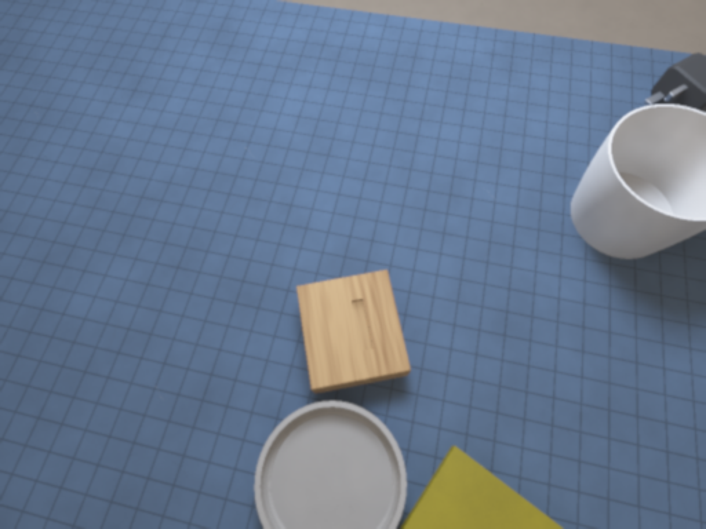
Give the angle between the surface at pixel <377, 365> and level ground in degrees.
Approximately 0 degrees.
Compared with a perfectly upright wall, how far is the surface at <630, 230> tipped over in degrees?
Approximately 5 degrees.
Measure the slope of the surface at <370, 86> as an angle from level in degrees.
Approximately 0 degrees.
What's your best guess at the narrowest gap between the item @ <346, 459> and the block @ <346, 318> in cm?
Approximately 0.8cm.
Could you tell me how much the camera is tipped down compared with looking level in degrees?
Approximately 68 degrees.
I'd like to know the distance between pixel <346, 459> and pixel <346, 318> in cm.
Approximately 9.4cm.
